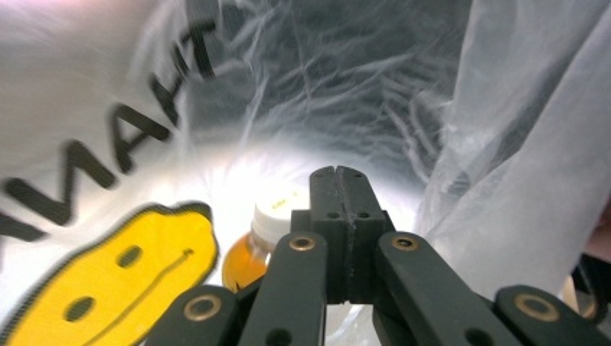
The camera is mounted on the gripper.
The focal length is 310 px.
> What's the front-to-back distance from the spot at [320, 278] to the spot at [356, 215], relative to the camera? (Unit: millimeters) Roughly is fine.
21 mm
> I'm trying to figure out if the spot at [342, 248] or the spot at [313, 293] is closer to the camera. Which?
The spot at [313, 293]
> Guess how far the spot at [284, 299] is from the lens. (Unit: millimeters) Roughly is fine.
56 mm
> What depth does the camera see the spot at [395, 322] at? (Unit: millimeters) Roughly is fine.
68 mm
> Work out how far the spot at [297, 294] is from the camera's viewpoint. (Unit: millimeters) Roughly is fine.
57 mm
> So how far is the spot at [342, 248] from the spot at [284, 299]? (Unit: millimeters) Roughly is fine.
29 mm
